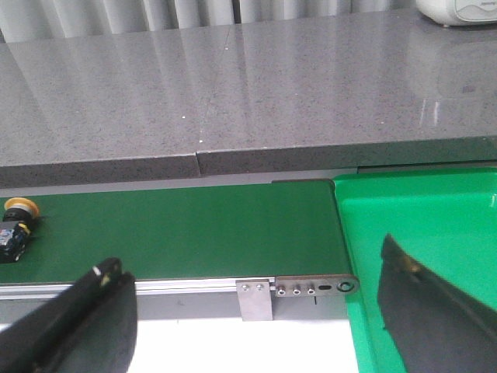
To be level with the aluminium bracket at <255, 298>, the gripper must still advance 229 mm.
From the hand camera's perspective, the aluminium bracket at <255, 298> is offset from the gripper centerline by 185 mm down.
